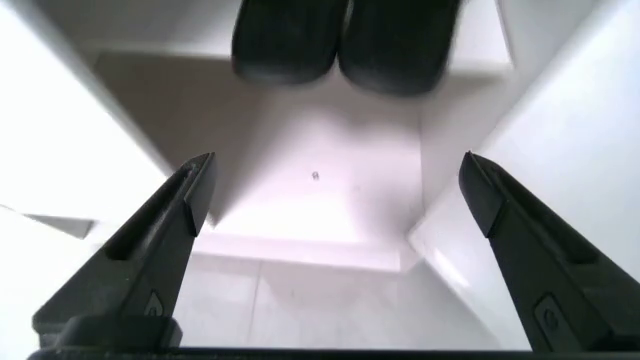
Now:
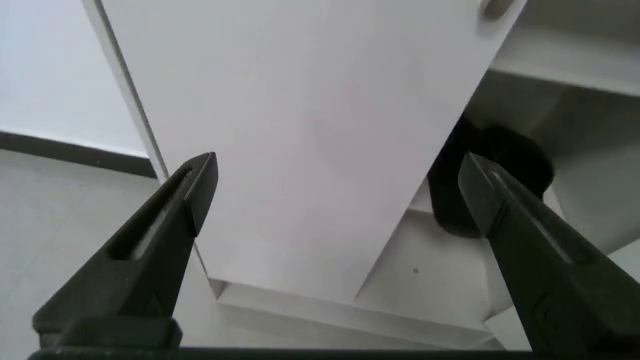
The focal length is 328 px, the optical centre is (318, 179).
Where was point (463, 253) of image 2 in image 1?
[390, 147]
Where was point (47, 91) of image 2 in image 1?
out of view
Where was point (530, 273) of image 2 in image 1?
on the gripper
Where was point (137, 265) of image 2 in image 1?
on the gripper
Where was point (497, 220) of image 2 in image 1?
on the gripper
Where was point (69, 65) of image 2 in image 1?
out of view
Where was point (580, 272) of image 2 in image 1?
on the gripper
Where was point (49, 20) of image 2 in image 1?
out of view
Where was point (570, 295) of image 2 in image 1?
on the gripper
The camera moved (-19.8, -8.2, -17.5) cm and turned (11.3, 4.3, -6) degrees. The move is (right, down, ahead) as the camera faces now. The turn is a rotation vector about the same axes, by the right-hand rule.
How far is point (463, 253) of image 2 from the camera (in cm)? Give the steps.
Match in image 1: (390, 147)
Lens distortion: small
Corrected for the turn = (390, 147) rotated by (-11.3, -4.3, 6) degrees = (364, 218)
Disparity in x = 364 - 463 = -99 px
Pixels from centre = 364 - 318 = 46 px
Depth = (focal length * move right - pixels from centre * move ahead) / disparity = (328 * (-19.8) - 46 * (-17.5)) / (-99) = (-6494.4 - (-805)) / (-99) = -5689.4 / (-99) = 57.5 cm
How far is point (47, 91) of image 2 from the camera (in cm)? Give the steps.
Match in image 1: out of view, so can't triangulate
Depth ≈ 50.2 cm
